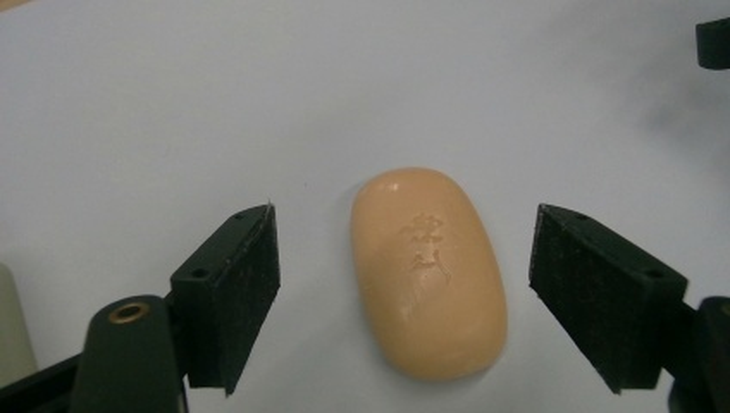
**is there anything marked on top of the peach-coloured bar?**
Yes, there are pressed-in markings.

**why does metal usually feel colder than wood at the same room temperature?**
Metal conducts heat away from your skin faster than wood does.

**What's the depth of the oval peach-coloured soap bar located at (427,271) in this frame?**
about 0.141 m

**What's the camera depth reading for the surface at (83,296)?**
about 0.162 m

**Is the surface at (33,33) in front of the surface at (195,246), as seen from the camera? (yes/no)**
no

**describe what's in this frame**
A rounded peach-coloured bar with markings pressed into its top lies on a white surface between two dark gripper fingers, with a pale object cut off at the left edge.

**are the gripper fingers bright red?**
No, they're black.

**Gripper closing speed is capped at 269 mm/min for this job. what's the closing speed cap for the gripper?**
269 mm/min

